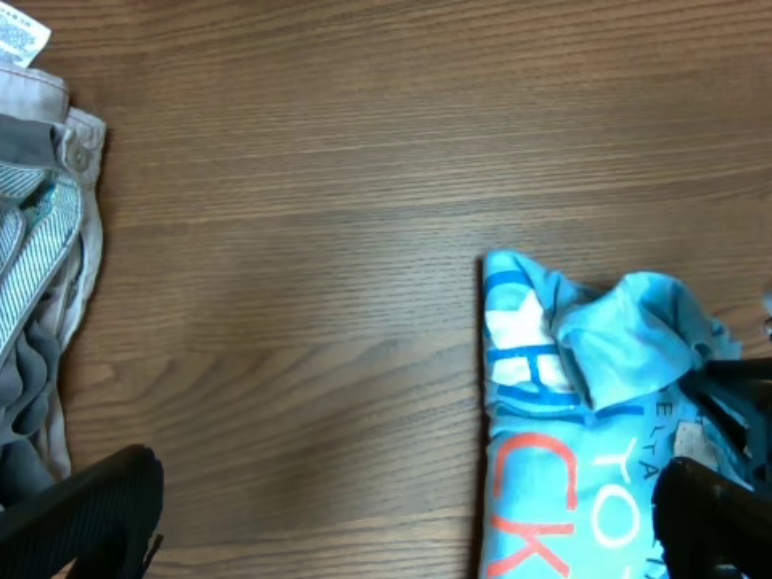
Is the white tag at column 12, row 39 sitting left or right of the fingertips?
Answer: Confirmed: left.
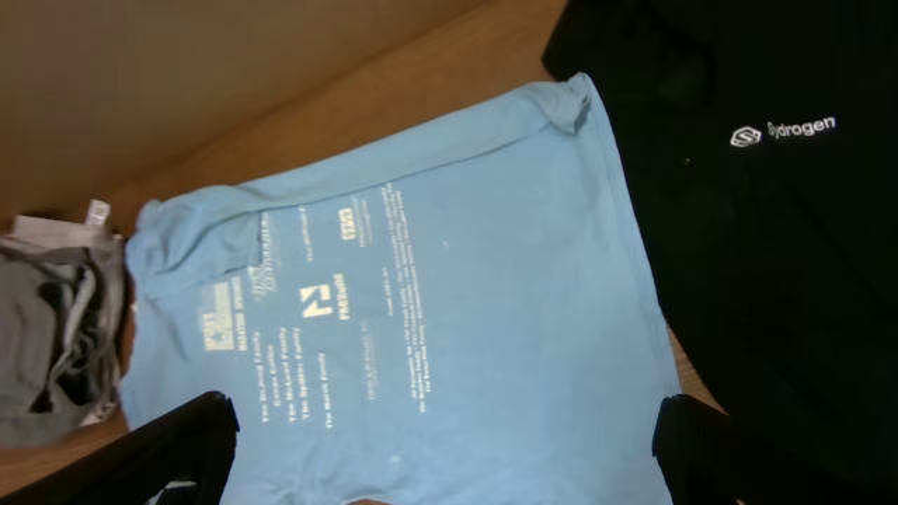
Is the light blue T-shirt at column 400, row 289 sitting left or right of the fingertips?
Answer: Confirmed: left.
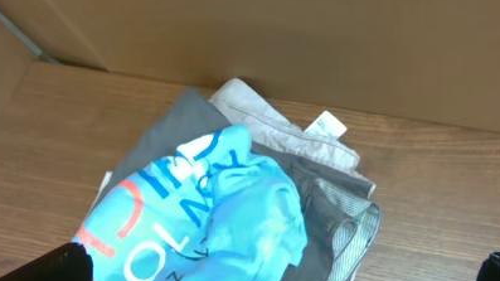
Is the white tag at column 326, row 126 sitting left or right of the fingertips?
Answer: Confirmed: right.
